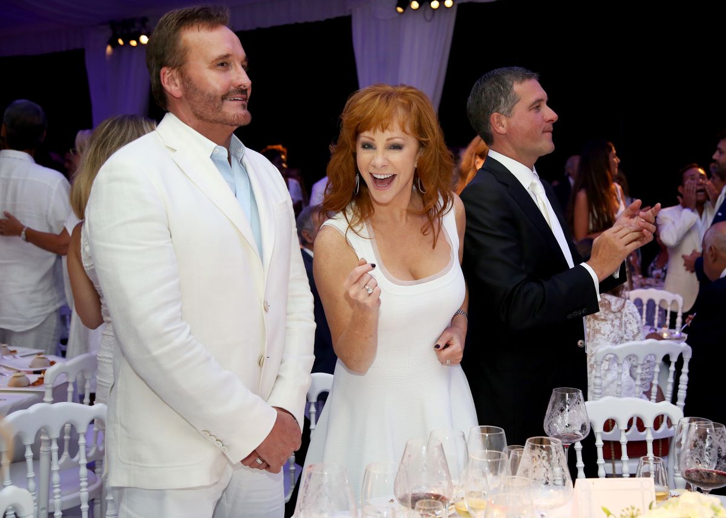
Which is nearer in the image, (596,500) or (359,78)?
(596,500)

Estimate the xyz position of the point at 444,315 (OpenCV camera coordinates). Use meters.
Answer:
(0.26, 0.18, 2.44)

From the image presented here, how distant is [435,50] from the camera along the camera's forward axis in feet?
26.6

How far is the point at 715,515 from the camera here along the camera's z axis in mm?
1390

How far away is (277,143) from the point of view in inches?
437

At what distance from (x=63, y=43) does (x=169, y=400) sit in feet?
33.2

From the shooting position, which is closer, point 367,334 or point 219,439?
point 219,439

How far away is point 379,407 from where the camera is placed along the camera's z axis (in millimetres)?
2408

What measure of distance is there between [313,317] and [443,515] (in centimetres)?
93

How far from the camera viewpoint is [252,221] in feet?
6.86

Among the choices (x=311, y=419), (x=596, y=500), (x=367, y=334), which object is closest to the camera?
(x=596, y=500)

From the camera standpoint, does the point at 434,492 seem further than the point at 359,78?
No

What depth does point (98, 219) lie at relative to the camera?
5.90 feet

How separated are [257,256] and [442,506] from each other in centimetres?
83

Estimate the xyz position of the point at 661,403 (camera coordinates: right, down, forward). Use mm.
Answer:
(986, 478, 2572)

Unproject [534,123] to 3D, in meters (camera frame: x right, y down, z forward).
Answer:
(0.61, -0.48, 2.75)

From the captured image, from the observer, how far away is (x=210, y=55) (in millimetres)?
1965

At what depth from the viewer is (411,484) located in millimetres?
1515

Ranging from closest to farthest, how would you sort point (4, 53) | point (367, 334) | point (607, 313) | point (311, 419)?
point (367, 334) < point (311, 419) < point (607, 313) < point (4, 53)

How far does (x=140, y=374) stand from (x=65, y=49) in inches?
396

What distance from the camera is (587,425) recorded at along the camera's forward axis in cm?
204

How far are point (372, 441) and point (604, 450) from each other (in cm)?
166

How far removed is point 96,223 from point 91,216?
4cm
